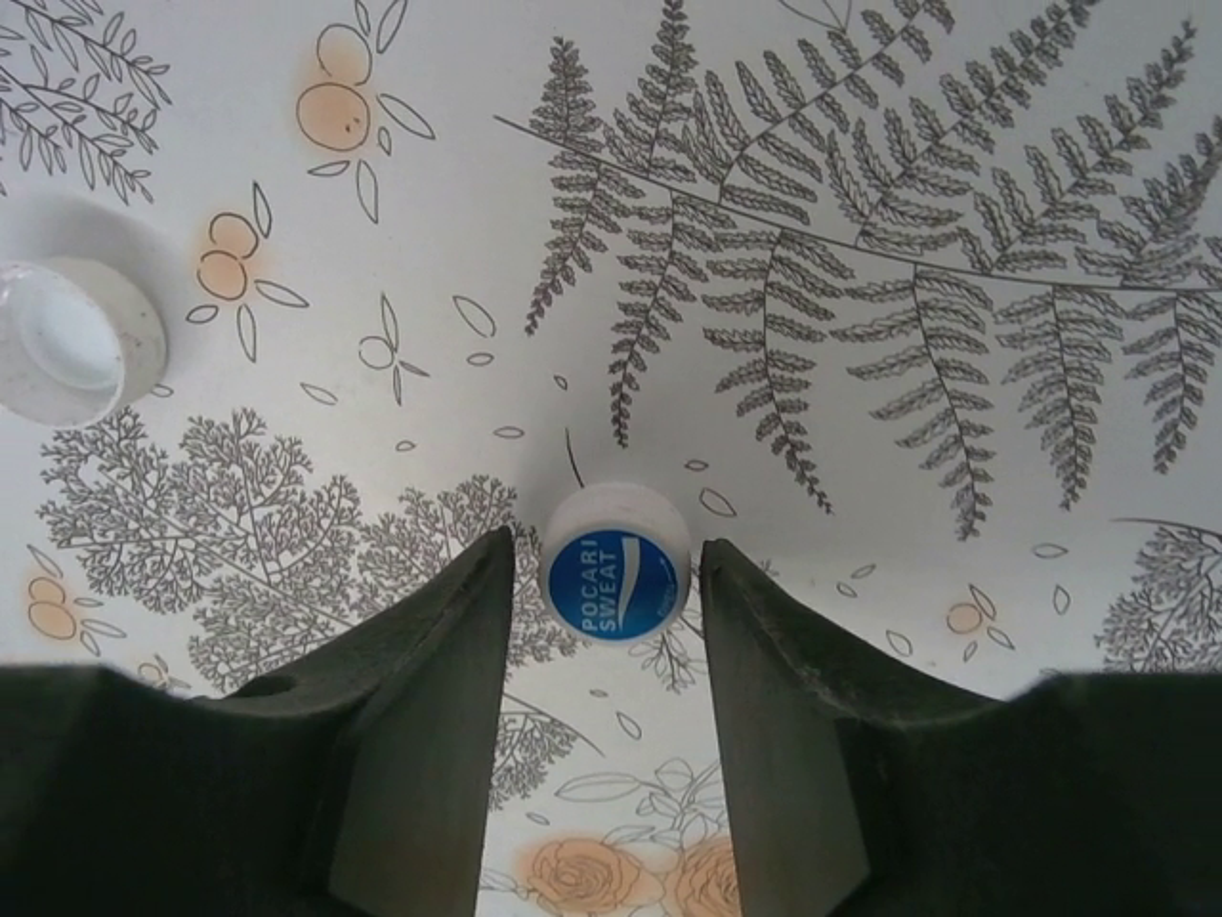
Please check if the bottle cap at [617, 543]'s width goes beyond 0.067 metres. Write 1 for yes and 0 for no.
0
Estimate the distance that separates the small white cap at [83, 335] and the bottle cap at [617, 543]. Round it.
0.11 metres.
